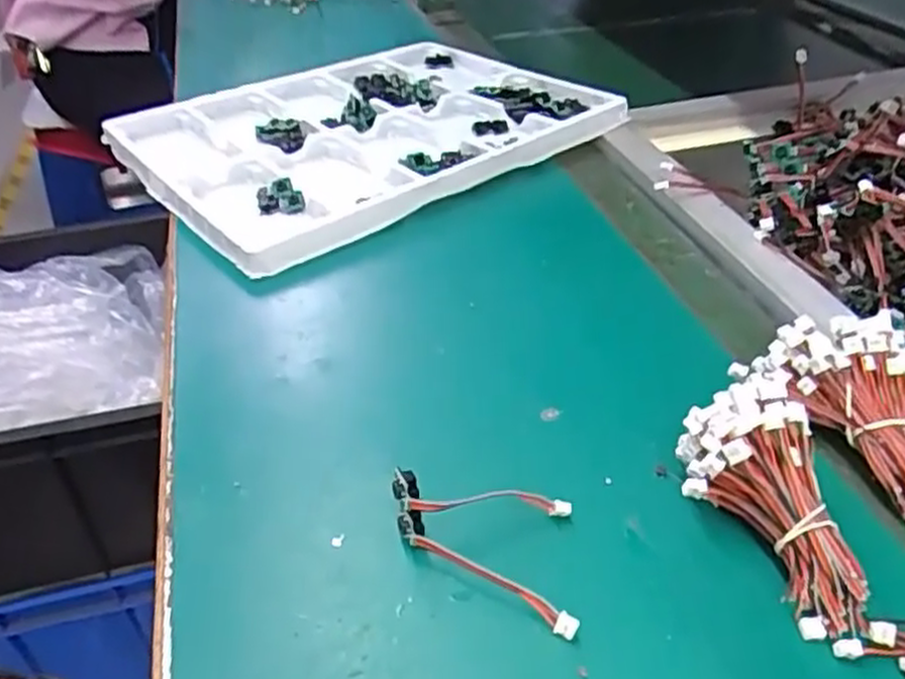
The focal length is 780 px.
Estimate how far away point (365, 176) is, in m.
0.66
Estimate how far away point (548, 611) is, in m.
0.31
